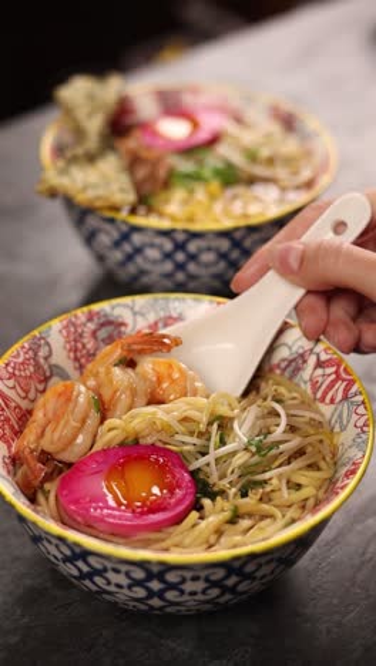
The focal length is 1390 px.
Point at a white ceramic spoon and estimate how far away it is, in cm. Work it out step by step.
Position in the image: (257, 310)
Endpoints: (198, 373), (365, 197)
Size in pixels = √((365 - 198)² + (373 - 197)²) = 243 px
Actual size ≈ 11.9 cm
Depth = focal length · actual size / size in pixels = 1390 · 11.9 / 243 = 68.1 cm
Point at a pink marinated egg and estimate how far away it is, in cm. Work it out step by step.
Position in the image: (126, 490)
Endpoints: (57, 498), (194, 483)
Size in pixels = √((194 - 57)² + (498 - 483)²) = 138 px
Actual size ≈ 5.9 cm
Depth = focal length · actual size / size in pixels = 1390 · 5.9 / 138 = 59.4 cm
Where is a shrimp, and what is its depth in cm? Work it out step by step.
Position in the image: (138, 374)
Endpoints: (81, 379), (194, 373)
Size in pixels = √((194 - 81)² + (379 - 373)²) = 113 px
Actual size ≈ 5.3 cm
Depth = focal length · actual size / size in pixels = 1390 · 5.3 / 113 = 65.2 cm
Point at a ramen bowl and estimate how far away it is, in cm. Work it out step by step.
Position in the image: (200, 238)
Endpoints: (94, 252), (331, 141)
Size in pixels = √((331 - 94)² + (252 - 141)²) = 262 px
Actual size ≈ 15.0 cm
Depth = focal length · actual size / size in pixels = 1390 · 15.0 / 262 = 79.6 cm
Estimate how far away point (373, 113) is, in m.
1.052
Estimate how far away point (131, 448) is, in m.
0.616
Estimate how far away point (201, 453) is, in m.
0.637
